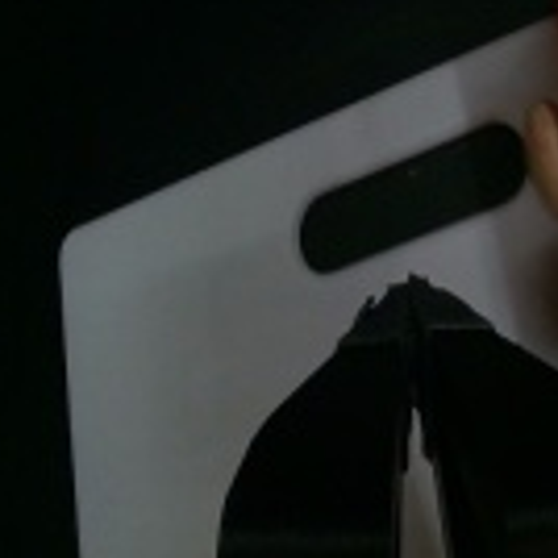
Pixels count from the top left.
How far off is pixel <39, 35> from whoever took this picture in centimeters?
30.3

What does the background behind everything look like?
Very dark, nearly black

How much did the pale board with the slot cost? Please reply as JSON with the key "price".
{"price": "can't tell from the photo"}

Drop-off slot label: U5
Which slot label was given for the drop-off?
U5

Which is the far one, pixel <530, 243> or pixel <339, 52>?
pixel <339, 52>

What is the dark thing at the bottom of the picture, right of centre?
Black gripper jaws

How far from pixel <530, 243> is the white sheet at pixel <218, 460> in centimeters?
12.0

